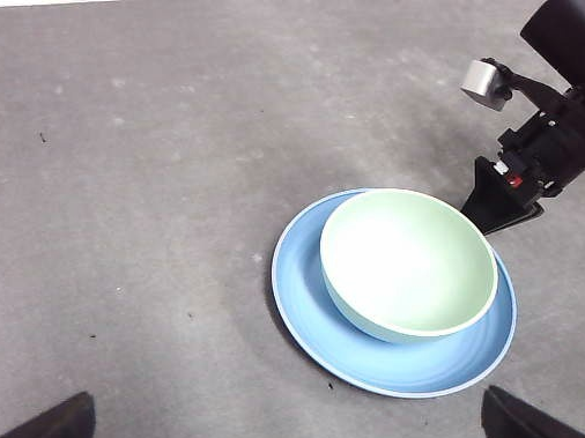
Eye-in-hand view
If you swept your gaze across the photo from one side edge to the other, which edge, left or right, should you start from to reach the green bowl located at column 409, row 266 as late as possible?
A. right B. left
B. left

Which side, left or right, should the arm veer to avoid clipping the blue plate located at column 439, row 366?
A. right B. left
B. left

